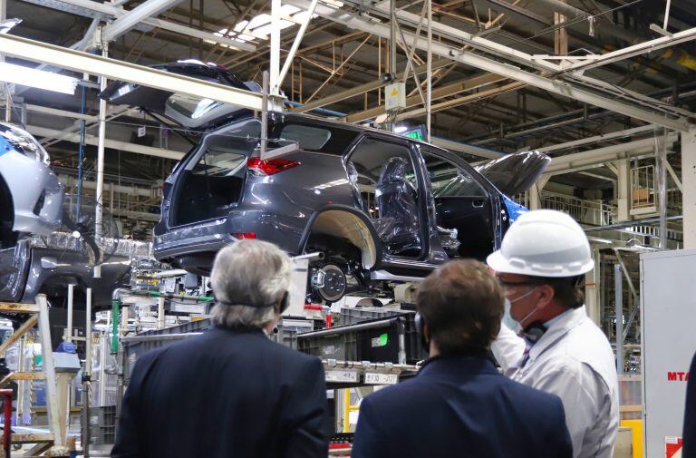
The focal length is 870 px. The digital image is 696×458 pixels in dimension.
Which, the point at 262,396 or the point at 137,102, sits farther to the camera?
the point at 137,102

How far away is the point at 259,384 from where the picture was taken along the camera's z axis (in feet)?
6.82

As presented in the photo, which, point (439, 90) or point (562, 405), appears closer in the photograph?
point (562, 405)

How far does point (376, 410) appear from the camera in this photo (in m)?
1.86

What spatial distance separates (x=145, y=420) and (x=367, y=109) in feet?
45.3

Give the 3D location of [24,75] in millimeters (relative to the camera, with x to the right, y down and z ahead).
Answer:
(-2619, -1242, 7070)

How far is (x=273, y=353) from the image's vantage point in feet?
6.99

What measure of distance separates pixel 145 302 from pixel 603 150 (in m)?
9.73

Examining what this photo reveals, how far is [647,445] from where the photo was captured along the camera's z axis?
5.68 m

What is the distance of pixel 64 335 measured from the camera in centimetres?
1160

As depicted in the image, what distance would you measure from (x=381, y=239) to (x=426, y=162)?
832 mm

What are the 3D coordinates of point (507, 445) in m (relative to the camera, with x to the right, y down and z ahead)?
(0.34, 0.46, 1.85)

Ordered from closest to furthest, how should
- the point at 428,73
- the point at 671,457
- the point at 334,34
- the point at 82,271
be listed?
the point at 671,457
the point at 428,73
the point at 82,271
the point at 334,34

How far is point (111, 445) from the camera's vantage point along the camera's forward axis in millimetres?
7293

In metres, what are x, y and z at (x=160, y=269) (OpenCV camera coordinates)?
(-2.69, 0.59, 12.52)

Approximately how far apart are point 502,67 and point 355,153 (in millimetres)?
4520

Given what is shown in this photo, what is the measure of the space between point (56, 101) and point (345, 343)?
1128 centimetres

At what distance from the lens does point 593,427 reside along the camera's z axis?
87.8 inches

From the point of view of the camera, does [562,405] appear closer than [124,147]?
Yes

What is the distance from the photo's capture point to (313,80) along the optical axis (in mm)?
15398

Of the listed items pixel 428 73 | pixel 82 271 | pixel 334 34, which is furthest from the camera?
pixel 334 34

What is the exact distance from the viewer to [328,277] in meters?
6.86

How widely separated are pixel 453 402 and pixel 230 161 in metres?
5.63
